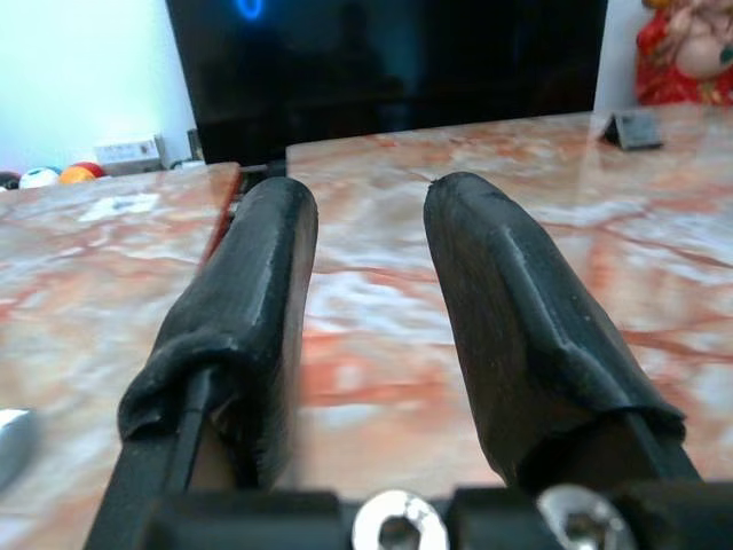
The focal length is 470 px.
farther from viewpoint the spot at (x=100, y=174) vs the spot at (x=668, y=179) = the spot at (x=100, y=174)
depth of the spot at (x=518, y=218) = 7.3 centimeters
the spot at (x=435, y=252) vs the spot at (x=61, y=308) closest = the spot at (x=435, y=252)
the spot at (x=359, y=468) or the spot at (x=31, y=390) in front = the spot at (x=359, y=468)
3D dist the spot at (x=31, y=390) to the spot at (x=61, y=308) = 11.5 centimeters
